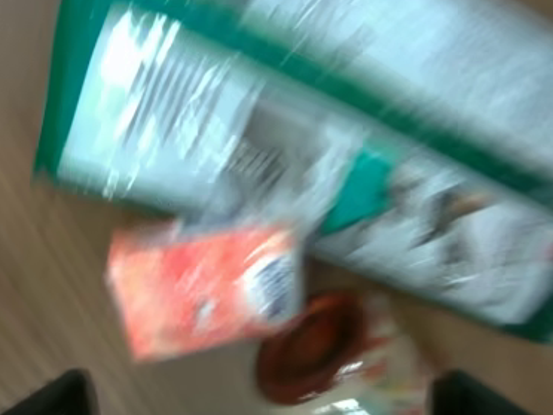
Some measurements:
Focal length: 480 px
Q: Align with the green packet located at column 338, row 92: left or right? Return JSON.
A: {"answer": "right"}
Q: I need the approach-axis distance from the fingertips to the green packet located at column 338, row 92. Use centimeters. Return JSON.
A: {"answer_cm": 13.2}
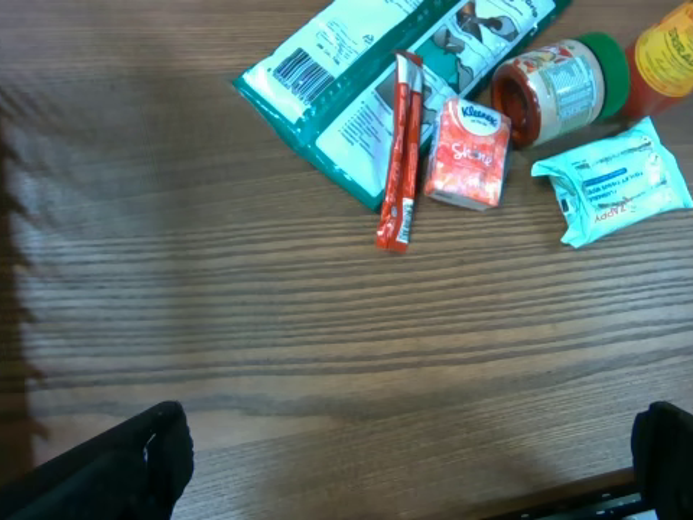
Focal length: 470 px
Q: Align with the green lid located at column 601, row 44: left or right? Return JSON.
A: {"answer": "right"}
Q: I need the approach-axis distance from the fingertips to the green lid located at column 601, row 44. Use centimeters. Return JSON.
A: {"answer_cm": 30.5}
